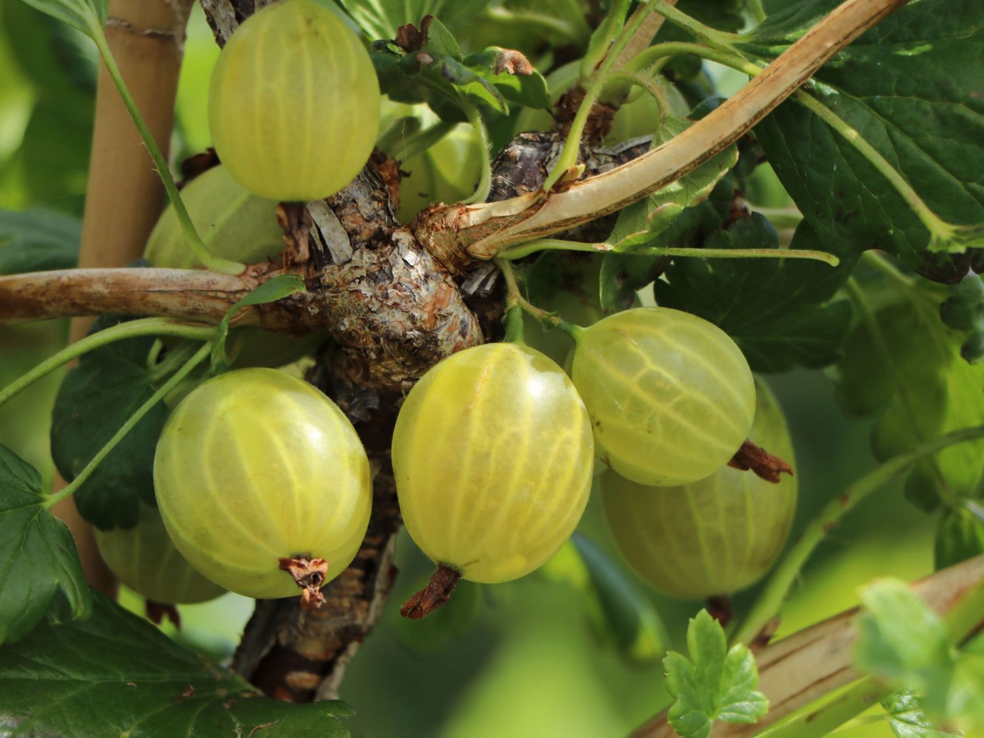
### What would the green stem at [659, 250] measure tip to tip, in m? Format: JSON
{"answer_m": 0.032}

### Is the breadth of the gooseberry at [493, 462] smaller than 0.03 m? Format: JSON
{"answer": true}

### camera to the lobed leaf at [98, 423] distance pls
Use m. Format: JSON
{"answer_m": 0.152}

